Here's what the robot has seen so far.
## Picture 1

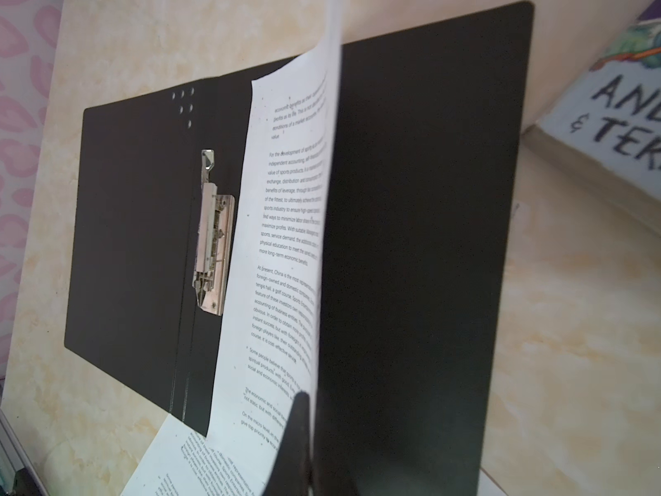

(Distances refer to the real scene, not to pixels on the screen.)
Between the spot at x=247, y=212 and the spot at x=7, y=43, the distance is 57 centimeters.
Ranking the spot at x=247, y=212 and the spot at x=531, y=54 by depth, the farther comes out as the spot at x=247, y=212.
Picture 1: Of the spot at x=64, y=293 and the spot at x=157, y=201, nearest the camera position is the spot at x=157, y=201.
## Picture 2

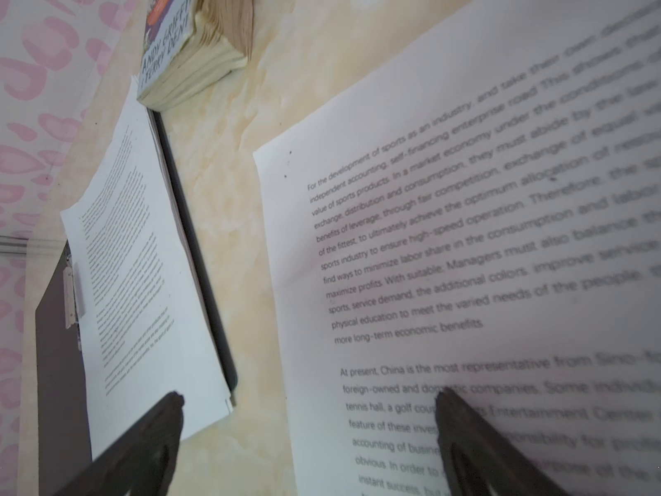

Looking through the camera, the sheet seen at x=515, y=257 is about 9 centimeters away.
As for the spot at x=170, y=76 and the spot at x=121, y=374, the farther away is the spot at x=121, y=374.
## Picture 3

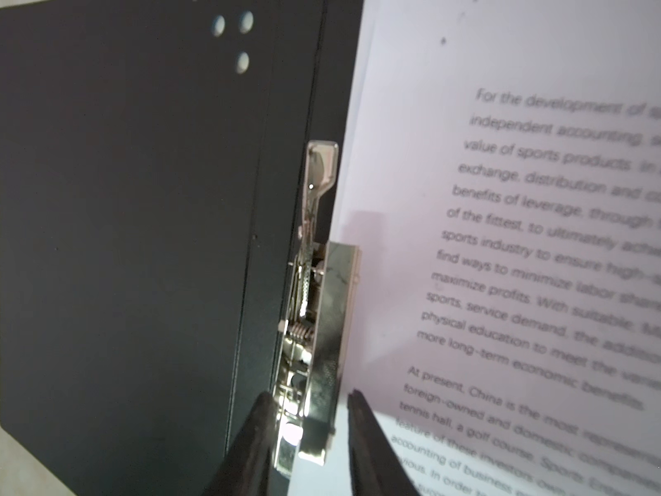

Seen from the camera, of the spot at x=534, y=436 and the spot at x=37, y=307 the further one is the spot at x=37, y=307.
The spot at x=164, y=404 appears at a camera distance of 15 centimeters.
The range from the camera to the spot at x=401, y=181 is 10 centimeters.
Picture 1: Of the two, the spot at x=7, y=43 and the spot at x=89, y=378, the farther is the spot at x=7, y=43.
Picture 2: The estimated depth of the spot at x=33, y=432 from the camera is 42 centimeters.
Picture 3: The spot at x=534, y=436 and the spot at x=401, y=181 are 8 centimeters apart.
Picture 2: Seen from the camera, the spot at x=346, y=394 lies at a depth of 12 centimeters.
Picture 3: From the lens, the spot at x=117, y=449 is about 16 centimeters away.
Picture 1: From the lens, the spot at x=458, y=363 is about 16 centimeters away.
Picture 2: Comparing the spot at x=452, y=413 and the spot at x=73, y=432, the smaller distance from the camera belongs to the spot at x=452, y=413.
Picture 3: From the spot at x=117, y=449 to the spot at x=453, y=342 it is 21 centimeters.
